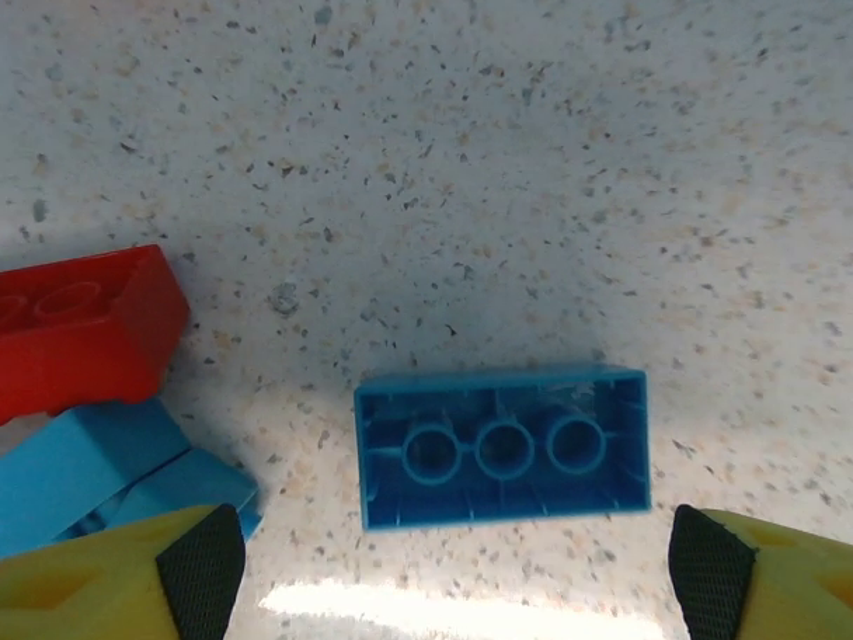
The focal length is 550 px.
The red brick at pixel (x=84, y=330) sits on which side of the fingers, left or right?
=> I'm going with left.
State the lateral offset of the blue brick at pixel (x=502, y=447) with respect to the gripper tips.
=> Roughly 1.1 cm to the right.
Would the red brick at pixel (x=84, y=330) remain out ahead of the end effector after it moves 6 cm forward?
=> no
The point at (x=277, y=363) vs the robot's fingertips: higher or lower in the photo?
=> In the photo, the point at (x=277, y=363) appears higher than the robot's fingertips.
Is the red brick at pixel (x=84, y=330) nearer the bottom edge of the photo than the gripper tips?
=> No.
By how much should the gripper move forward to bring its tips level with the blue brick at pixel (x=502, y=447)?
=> Something like 3.4 cm.
